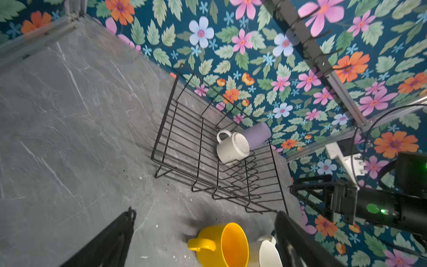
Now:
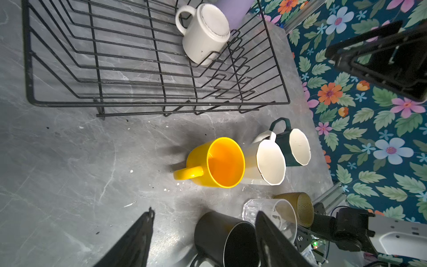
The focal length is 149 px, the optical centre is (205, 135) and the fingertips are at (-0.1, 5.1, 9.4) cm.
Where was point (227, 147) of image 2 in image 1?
[235, 234]
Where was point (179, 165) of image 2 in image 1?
[190, 238]
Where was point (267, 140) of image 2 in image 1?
[268, 241]
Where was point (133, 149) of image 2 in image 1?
[164, 208]
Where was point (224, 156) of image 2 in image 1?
[230, 243]
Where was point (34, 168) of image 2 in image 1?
[103, 194]
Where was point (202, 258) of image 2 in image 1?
out of view
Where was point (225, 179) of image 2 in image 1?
[230, 263]
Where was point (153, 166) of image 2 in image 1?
[172, 230]
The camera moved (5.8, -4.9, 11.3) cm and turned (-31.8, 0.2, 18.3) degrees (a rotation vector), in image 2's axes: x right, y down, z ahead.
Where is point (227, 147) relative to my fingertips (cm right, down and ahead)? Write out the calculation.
Match in image 1: (235, 234)
Lens distortion: small, but non-square pixels can throw off triangulation
Depth by eye ≈ 29.1 cm
Right of the camera ≈ 4.4 cm
Down from the camera ≈ 2.2 cm
From the fingertips = (right, down, depth) - fingertips = (4.4, 2.2, 29.1) - (-0.1, 5.1, 9.4) = (4.5, -2.9, 19.7) cm
Between the fingers? no
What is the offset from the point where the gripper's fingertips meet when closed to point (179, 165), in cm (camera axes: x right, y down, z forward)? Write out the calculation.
Match in image 1: (190, 238)
Lens distortion: small, but non-square pixels can throw off triangulation
Depth by eye ≈ 31.3 cm
Right of the camera ≈ -5.4 cm
Down from the camera ≈ 6.0 cm
From the fingertips = (right, down, depth) - fingertips = (-5.4, 6.0, 31.3) - (-0.1, 5.1, 9.4) = (-5.3, 0.9, 21.9) cm
Between the fingers? no
